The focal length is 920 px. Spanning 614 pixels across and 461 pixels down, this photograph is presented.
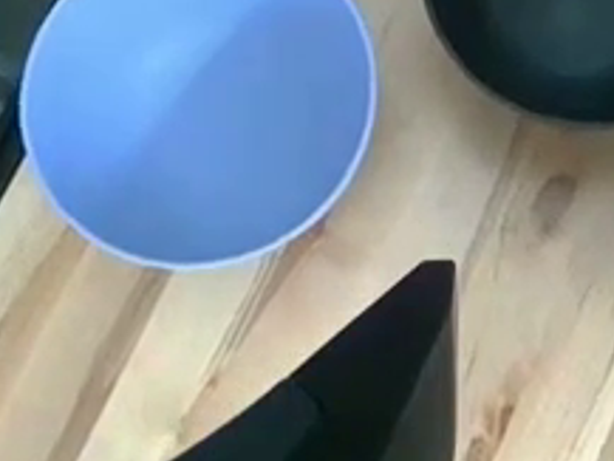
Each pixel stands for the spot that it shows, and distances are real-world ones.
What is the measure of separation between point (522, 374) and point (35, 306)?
236mm

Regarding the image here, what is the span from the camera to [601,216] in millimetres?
429

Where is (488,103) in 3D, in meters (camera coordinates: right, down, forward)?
(0.090, -0.063, 0.446)

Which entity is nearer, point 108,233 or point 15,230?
point 108,233

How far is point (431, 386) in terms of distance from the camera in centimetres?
8.2

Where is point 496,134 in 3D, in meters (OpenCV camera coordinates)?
(0.094, -0.047, 0.444)

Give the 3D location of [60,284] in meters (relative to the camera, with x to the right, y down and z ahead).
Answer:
(-0.115, 0.024, 0.476)

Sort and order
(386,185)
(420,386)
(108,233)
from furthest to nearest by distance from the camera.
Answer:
(386,185) → (108,233) → (420,386)

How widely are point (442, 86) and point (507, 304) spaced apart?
0.369ft

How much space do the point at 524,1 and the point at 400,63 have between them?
7.1cm

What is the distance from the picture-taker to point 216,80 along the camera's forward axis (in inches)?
17.54

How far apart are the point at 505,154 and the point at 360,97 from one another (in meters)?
0.090

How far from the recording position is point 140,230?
0.412m

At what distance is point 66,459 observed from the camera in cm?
46.6

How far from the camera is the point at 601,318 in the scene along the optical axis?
424 mm

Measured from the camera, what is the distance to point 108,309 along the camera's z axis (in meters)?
0.471

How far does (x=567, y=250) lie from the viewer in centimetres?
43.0

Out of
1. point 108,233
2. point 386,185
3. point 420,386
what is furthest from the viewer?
point 386,185

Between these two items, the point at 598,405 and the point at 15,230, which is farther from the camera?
the point at 15,230

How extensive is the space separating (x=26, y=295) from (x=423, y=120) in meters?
0.209

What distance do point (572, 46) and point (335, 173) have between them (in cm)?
13.3

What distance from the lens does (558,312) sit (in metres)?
0.428
